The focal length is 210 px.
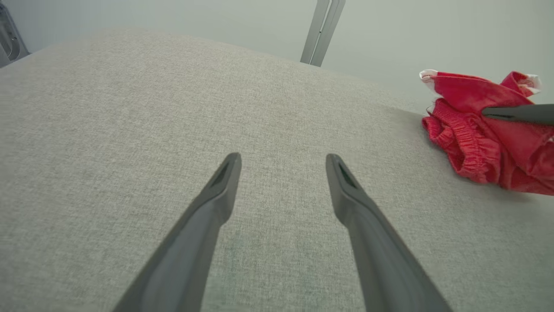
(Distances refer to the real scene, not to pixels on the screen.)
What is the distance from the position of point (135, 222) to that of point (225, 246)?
62 mm

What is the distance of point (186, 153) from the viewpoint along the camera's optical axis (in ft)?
0.594

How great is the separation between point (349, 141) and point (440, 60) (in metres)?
0.686

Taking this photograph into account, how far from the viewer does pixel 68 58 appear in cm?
25.4

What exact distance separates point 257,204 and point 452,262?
0.552 ft

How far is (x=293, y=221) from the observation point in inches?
6.37

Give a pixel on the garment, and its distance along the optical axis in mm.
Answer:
(467, 143), 232 mm

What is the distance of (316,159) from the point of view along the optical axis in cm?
21.0

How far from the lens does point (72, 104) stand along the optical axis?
19.5cm

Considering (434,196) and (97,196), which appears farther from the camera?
(434,196)

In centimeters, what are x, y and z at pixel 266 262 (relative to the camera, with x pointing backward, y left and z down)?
(-14.0, 0.7, 7.8)

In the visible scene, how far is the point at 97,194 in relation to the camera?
0.143 meters

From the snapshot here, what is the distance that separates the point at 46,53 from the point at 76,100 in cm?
14.5

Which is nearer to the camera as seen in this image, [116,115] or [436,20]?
[116,115]

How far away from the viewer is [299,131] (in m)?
0.233

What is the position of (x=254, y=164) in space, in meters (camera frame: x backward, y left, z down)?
(-0.189, 0.021, 0.016)

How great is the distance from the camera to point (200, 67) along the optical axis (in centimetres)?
29.0

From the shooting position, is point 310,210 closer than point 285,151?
Yes
